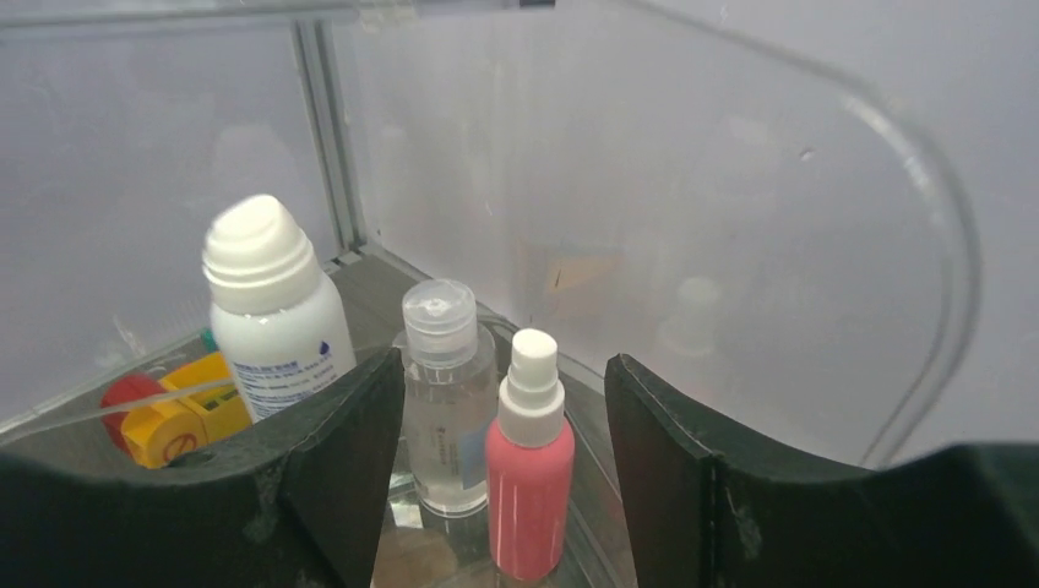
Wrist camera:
> Which direction should the lid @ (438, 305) be nudged, right or left, to bring it sideways toward the white bottle @ (276, 311) in the picture?
Left
> Suppose the lid and the white bottle @ (276, 311) swapped spots. In the image, which side of the white bottle @ (276, 311) would the lid then be on: left or right?
Left
